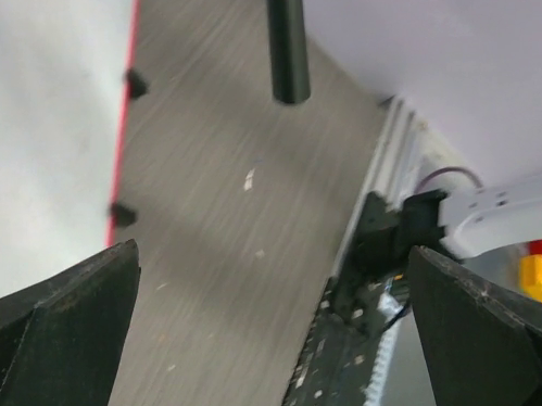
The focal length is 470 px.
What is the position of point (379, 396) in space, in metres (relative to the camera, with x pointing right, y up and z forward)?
(0.135, -0.240, 0.581)

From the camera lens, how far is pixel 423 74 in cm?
74.3

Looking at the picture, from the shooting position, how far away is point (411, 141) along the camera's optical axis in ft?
2.60

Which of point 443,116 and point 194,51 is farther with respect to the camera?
point 443,116

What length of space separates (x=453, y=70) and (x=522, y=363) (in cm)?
72.2

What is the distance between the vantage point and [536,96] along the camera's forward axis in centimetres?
70.0

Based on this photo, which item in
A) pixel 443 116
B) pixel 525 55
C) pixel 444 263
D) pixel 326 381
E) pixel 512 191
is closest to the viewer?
pixel 444 263

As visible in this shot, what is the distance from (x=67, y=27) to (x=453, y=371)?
1.247ft

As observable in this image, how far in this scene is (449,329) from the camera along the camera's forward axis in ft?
0.37

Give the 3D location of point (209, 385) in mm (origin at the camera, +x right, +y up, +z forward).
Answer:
(-60, -179, 463)

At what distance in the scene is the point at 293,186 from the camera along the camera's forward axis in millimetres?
607

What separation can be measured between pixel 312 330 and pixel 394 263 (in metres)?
0.13

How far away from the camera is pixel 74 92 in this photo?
0.38 m

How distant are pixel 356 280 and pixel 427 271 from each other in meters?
0.49

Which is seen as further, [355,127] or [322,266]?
[355,127]

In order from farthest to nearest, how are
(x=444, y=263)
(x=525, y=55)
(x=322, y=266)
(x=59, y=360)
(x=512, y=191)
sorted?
1. (x=525, y=55)
2. (x=322, y=266)
3. (x=512, y=191)
4. (x=444, y=263)
5. (x=59, y=360)

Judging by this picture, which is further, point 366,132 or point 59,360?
point 366,132

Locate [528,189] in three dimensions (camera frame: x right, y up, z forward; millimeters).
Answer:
(253, 13, 453)

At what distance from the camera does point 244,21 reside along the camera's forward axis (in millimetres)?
645

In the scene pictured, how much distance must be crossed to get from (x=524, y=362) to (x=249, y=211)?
1.576 feet

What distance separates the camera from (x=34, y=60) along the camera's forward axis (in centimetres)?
33.1

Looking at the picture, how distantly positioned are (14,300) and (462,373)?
0.322ft

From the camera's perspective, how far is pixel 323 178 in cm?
64.3
